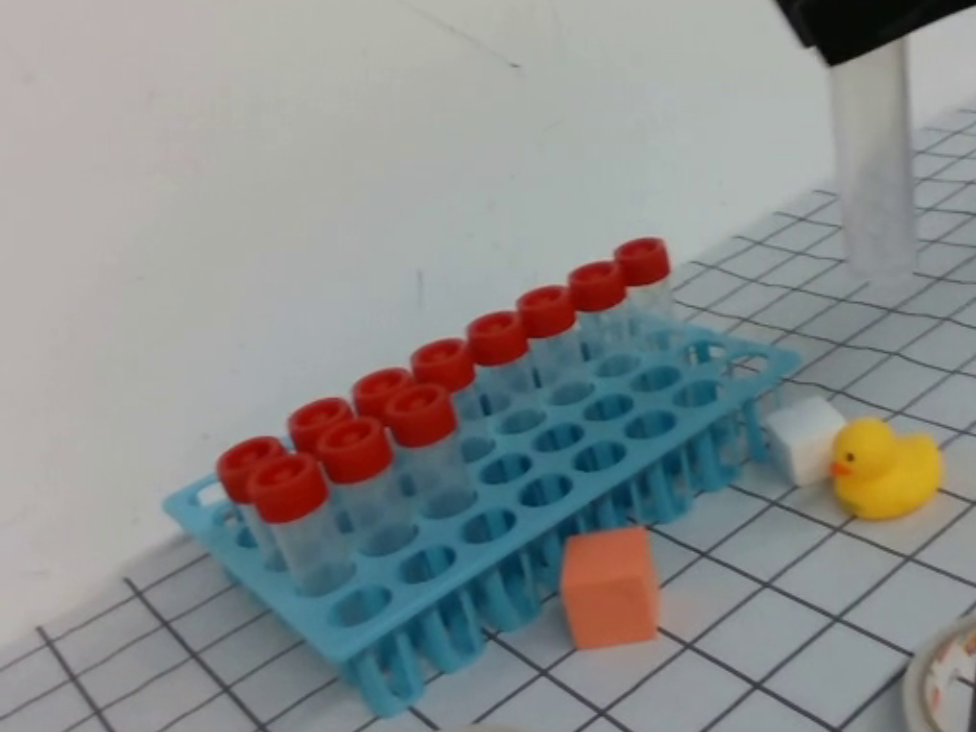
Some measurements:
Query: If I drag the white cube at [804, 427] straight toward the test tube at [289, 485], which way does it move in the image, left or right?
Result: left
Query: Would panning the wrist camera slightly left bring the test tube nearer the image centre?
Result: yes
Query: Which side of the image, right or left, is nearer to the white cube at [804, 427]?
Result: right
